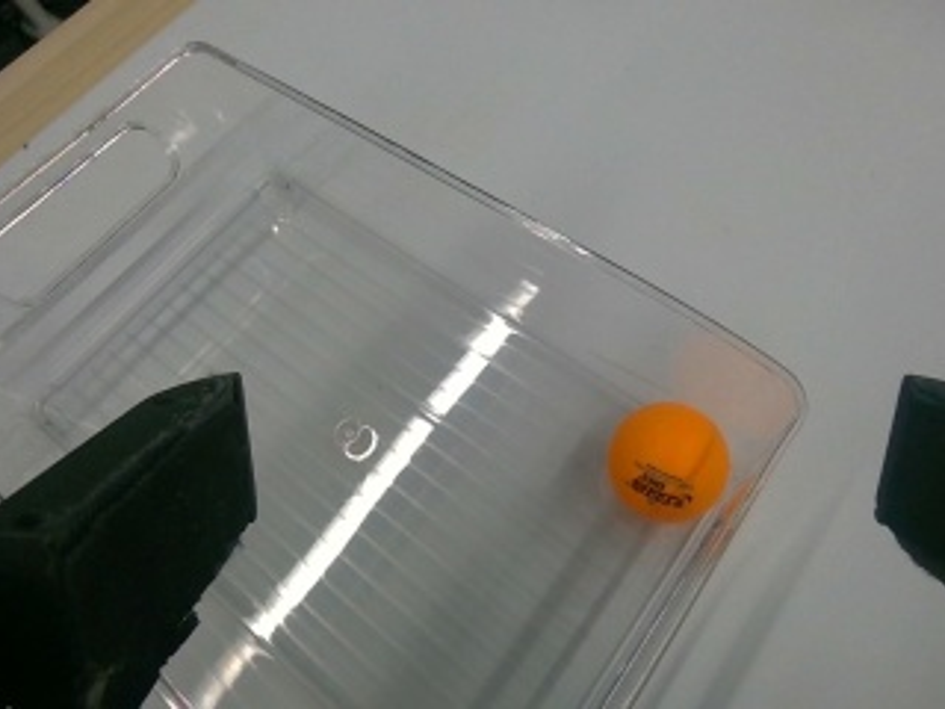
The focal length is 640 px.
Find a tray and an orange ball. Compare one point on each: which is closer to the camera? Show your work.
Tray: pixel (231, 237), depth ≈ 30.3 cm
Orange ball: pixel (665, 450), depth ≈ 19.9 cm
Compare the depths: 19.9 < 30.3
Answer: orange ball
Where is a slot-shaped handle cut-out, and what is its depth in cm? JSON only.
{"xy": [63, 228], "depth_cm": 31.6}
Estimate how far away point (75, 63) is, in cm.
39.5
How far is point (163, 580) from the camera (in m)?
0.066
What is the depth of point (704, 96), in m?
0.315
